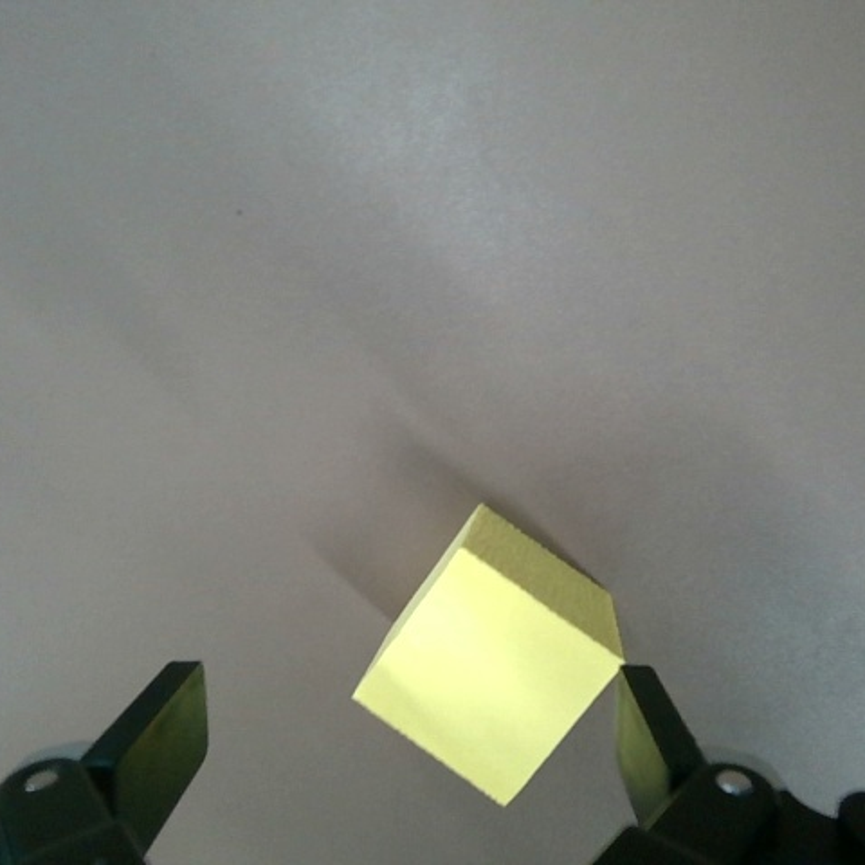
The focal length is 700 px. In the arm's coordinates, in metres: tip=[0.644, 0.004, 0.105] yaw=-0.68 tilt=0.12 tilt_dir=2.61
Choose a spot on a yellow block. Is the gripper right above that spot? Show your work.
Yellow block: at (494, 676)
Spot straight below the gripper: (440, 625)
Offset right in the picture: about 0.015 m
Offset up in the picture: about -0.016 m
Picture right, in the arm's axes = (cos(yaw), sin(yaw)) = (cos(-0.68), sin(-0.68)) = (0.778, -0.629)
Picture up, in the arm's axes = (-sin(yaw), cos(yaw)) = (0.629, 0.778)
Move = offset right * picture right + offset up * picture up = 0.015 * (0.778, -0.629) + (-0.016) * (0.629, 0.778) = (0.002, -0.022) m
Target = tip + move = (0.644, 0.004) + (0.002, -0.022) = (0.646, -0.018) m
Distance to move = sqrt(0.002^2 + (-0.022)^2) = 0.022 m
Lined up (within 0.02 m)? 0.022 >= 0.02, so no
